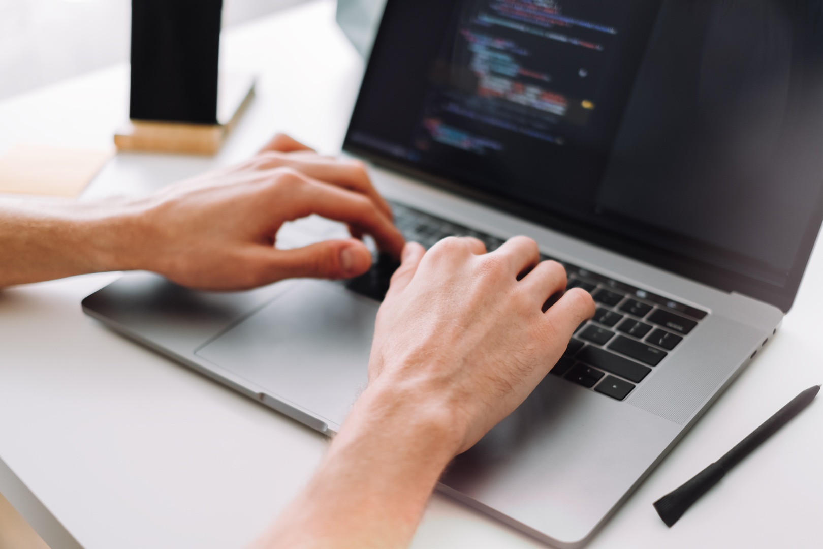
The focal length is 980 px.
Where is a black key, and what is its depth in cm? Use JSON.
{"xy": [613, 364], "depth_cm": 45.2}
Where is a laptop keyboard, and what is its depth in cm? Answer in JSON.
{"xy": [599, 338], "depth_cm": 46.7}
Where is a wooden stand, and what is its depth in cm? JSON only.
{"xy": [192, 132], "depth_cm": 65.1}
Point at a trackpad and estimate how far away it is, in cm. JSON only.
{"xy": [303, 346], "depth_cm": 46.3}
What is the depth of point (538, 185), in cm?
56.7
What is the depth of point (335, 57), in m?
0.814
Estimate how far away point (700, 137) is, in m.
0.508
